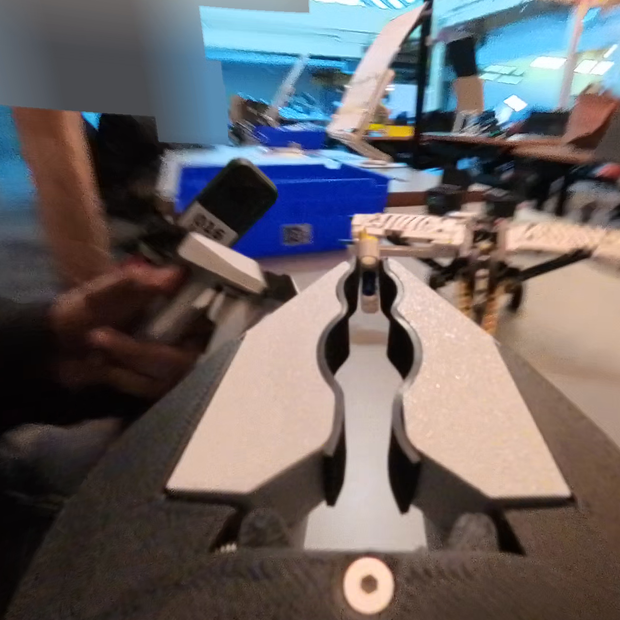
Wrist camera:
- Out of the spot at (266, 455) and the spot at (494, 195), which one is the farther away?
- the spot at (494, 195)
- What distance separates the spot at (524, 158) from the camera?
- 251.5 centimetres
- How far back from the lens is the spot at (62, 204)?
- 183.0 centimetres
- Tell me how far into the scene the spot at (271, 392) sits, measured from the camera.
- 8.4 centimetres
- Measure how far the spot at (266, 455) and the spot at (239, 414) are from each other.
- 1.1 centimetres
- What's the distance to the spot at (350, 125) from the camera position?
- 133.2 centimetres
